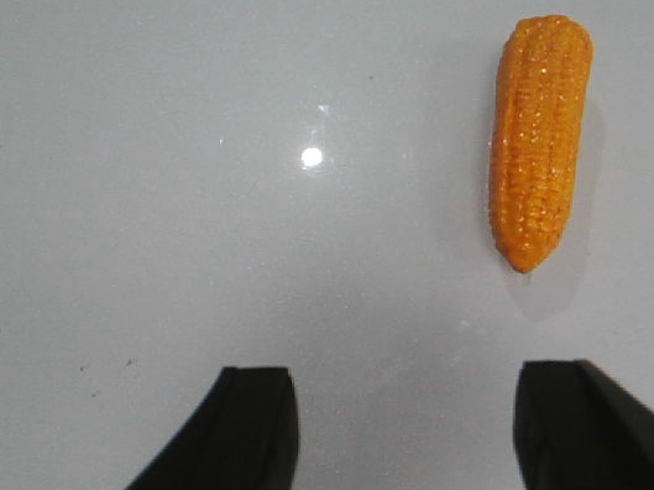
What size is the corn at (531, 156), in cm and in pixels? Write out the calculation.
Actual size ~ 12.9 cm
Opposite edges: (516, 268), (552, 16)
Apparent size = sqrt((552 - 516)**2 + (268 - 16)**2) = 255 px
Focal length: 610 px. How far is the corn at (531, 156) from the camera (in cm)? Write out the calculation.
Distance from the camera = focal length * actual size / apparent size = 610 * 12.9 / 255 = 30.9 cm
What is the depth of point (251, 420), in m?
0.093
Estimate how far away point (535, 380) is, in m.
0.105
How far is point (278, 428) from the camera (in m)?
0.095
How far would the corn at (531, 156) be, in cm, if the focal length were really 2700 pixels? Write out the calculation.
Distance from the camera = focal length * actual size / apparent size = 2700 * 12.9 / 255 = 136.6 cm
